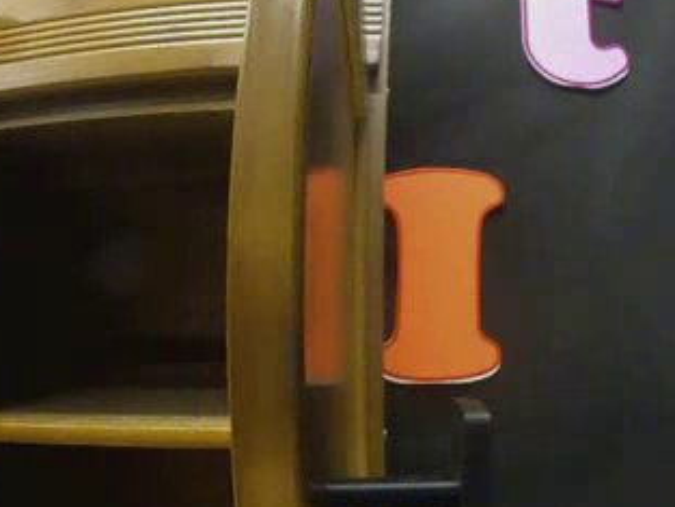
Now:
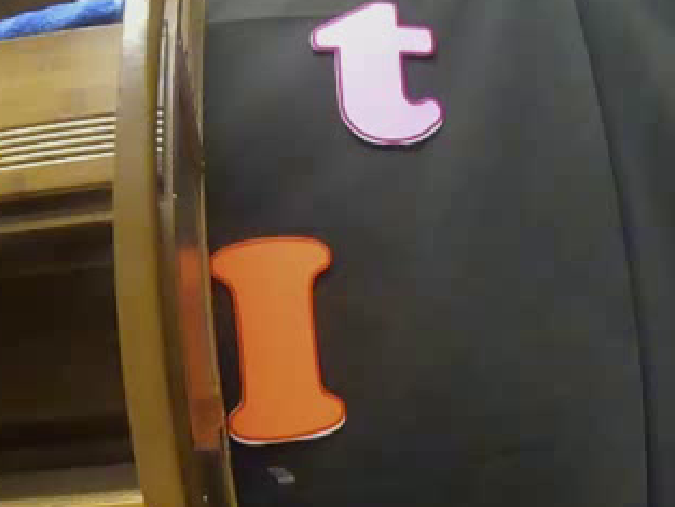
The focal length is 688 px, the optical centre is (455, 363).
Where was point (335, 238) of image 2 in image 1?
[510, 176]
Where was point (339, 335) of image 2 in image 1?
[504, 278]
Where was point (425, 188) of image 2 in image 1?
[607, 137]
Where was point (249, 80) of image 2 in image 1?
[432, 8]
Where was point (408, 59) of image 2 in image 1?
[596, 4]
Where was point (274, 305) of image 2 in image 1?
[441, 238]
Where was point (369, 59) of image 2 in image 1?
out of view
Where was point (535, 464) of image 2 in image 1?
out of view
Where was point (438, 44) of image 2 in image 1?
out of view
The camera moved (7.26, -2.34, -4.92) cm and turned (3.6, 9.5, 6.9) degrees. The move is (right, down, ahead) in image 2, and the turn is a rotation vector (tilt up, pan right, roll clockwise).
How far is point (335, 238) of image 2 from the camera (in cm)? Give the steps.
Match in image 1: (510, 176)
Lens distortion: too large to triangulate
Depth by eye ~ 105.0 cm
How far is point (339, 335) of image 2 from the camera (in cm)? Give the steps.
Match in image 1: (504, 278)
Lens distortion: too large to triangulate
Depth by eye ~ 104.7 cm
